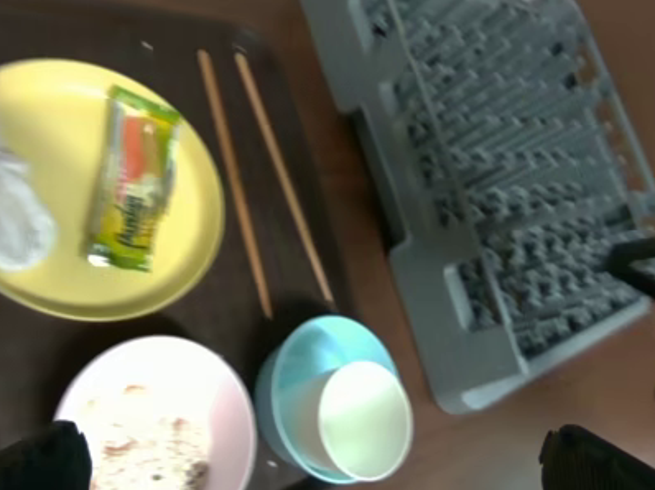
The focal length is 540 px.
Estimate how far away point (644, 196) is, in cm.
78.8
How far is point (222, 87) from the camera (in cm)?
46.6
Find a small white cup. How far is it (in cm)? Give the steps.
Location: (353, 413)
Opposite edges: (350, 364), (355, 477)
Size in the image = sqrt((355 - 350)**2 + (477 - 364)**2) = 113 px
Real size ~ 7.1 cm
Distance = focal length * real size / size in the image = 540 * 7.1 / 113 = 33.9 cm
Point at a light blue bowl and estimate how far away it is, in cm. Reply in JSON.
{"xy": [331, 342], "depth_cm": 43.2}
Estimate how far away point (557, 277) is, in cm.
69.3
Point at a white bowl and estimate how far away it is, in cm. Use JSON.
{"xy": [167, 364], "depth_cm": 34.2}
